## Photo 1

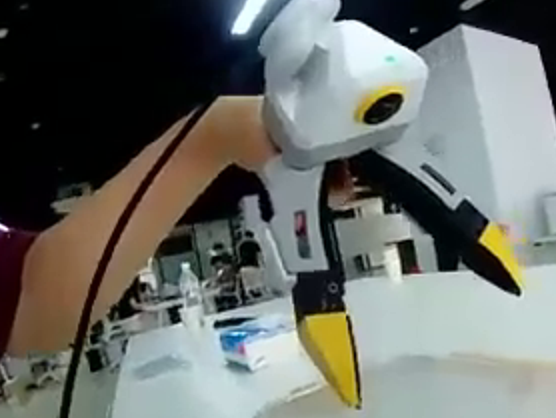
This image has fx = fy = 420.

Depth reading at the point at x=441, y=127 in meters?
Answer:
3.35
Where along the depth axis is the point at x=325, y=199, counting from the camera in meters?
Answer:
0.23
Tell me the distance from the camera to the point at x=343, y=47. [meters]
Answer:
0.19
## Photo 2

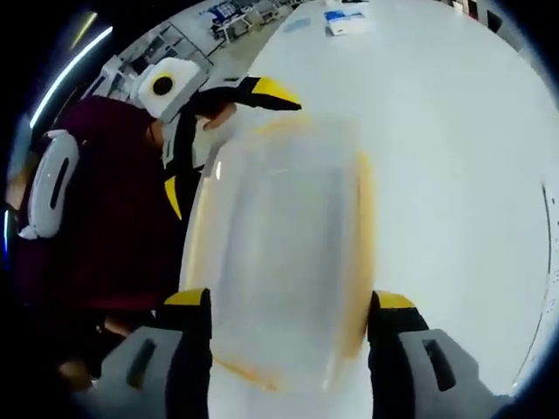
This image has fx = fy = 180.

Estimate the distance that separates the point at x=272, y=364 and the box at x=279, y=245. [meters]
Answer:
0.15
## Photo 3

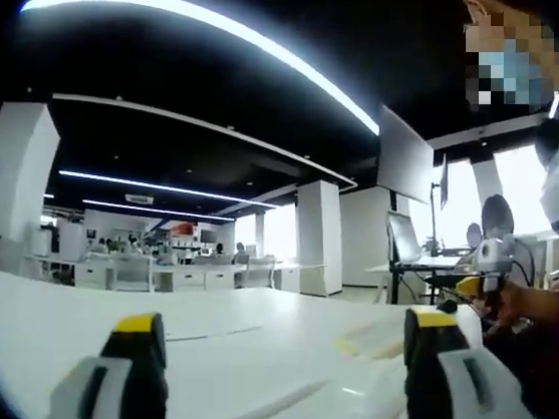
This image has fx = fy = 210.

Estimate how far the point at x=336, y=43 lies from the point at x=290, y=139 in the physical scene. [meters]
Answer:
2.00
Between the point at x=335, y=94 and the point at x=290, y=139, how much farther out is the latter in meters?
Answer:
1.52
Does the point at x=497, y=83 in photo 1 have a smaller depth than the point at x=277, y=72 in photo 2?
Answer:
no
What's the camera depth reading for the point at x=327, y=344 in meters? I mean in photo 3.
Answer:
0.41
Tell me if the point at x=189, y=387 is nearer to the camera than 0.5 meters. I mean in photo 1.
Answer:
no
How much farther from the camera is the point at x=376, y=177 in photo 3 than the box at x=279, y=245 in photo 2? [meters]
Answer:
0.58
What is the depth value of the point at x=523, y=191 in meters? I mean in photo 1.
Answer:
2.89
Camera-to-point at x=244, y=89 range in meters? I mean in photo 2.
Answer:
0.14
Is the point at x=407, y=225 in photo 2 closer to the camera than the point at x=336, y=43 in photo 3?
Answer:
yes
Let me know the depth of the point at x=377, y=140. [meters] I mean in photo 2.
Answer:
0.19
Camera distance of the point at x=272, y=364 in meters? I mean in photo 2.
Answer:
0.16
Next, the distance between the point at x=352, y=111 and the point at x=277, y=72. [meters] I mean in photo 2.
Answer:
0.25
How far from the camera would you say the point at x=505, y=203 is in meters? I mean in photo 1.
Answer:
2.80
